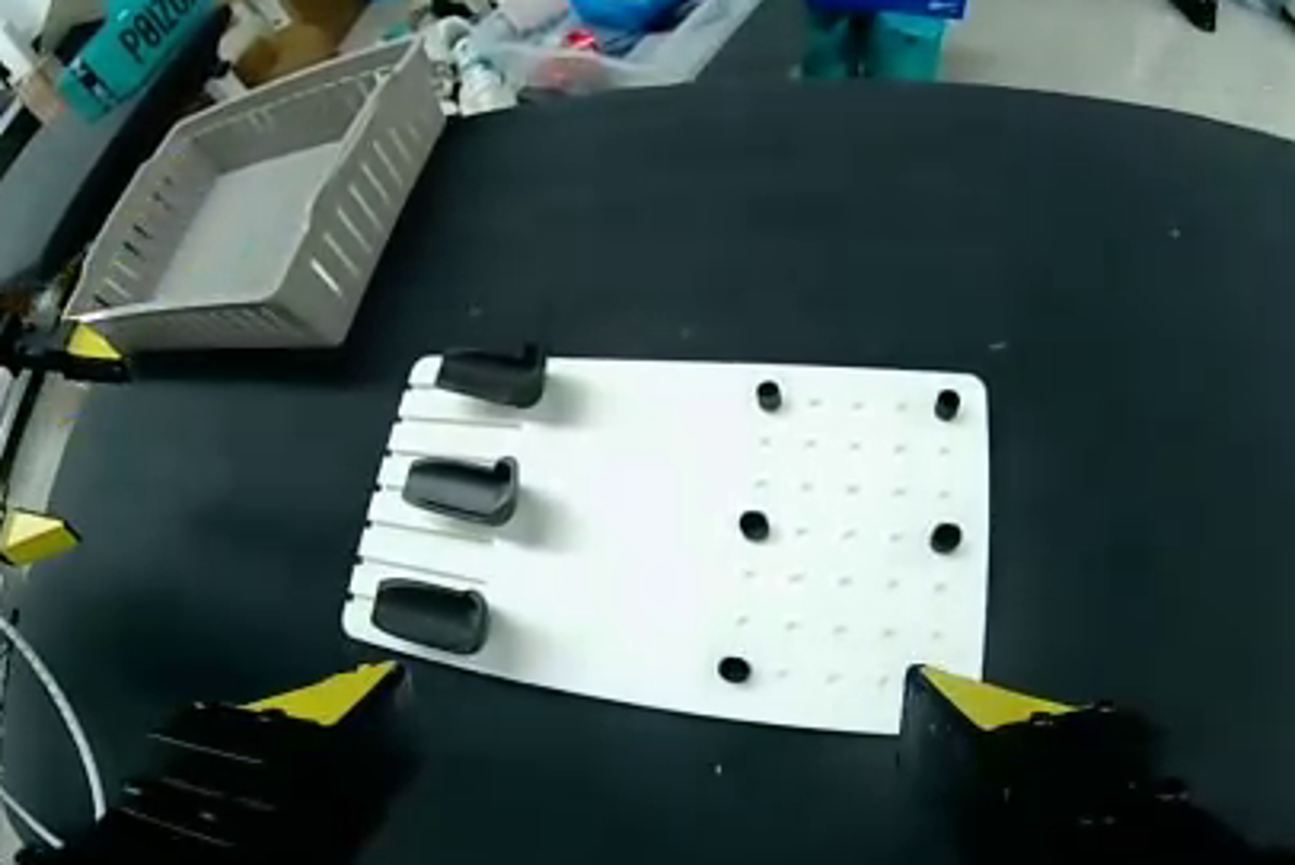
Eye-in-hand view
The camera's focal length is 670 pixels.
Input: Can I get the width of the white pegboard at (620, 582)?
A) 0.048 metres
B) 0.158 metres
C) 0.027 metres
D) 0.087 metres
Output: B) 0.158 metres
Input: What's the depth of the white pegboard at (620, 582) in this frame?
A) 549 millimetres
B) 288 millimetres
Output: B) 288 millimetres
